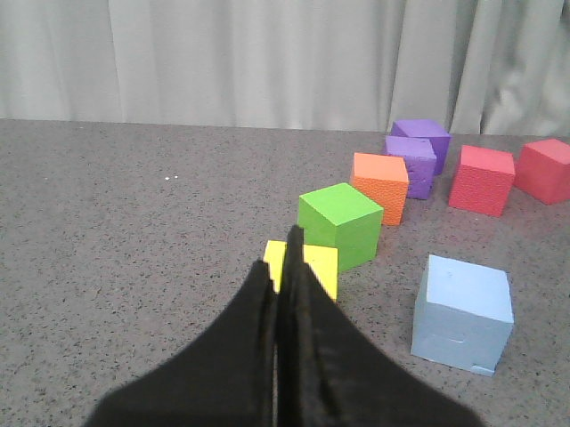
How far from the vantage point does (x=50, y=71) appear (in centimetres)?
69.2

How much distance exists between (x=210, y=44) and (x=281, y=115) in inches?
6.24

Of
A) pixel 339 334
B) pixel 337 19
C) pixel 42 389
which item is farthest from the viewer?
pixel 337 19

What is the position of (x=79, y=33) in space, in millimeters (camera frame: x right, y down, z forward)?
(-310, -242, 664)

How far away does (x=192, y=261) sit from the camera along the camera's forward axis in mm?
439

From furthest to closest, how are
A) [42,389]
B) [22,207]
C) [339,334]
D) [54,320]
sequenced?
[22,207]
[54,320]
[42,389]
[339,334]

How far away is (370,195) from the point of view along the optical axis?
0.49 m

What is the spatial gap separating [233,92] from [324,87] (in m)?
0.15

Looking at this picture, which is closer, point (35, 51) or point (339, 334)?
point (339, 334)

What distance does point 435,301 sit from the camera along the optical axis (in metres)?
0.32

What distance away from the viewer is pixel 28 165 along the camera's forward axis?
59.0 cm

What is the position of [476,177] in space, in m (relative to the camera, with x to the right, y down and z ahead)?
(0.227, -0.019, 0.521)

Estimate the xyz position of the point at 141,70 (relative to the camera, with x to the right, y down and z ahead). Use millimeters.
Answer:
(-227, -194, 691)

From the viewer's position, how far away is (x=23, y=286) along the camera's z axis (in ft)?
1.31

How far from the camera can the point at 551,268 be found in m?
0.46

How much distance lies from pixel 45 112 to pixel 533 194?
0.75m

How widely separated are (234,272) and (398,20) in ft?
1.57

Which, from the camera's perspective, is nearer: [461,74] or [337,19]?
[337,19]

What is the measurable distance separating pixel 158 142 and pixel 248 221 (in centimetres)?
25.2

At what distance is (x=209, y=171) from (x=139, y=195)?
0.10 meters

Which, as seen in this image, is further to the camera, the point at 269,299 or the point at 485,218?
the point at 485,218

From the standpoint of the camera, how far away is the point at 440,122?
0.75m

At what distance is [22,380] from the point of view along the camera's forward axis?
1.042 ft
